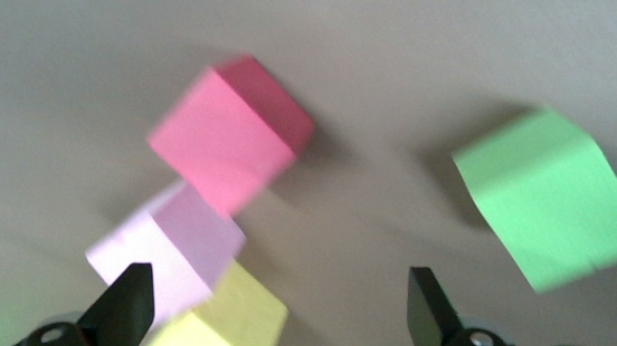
(1) In the camera view, is neither 'the gripper is right of the yellow block at (216,338)' nor 'the yellow block at (216,338) is left of the gripper' false?
Solution: yes
(2) If the photo were rotated 360 degrees, which side would the pale pink block at (165,252) end up on, left or right?
Solution: left
